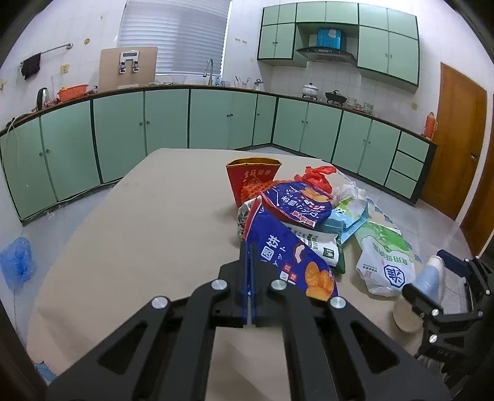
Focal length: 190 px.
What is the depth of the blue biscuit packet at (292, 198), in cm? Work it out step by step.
Physical size ≈ 9.2 cm
Endpoints: (270, 188), (329, 215)
Size in the image = √((329 - 270)² + (215 - 188)²) = 65 px
Distance from the camera = focal length · physical size / size in the image = 190 · 9.2 / 65 = 26.9 cm
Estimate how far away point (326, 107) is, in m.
1.932
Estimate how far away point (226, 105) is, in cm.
178.9
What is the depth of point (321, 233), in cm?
22.2
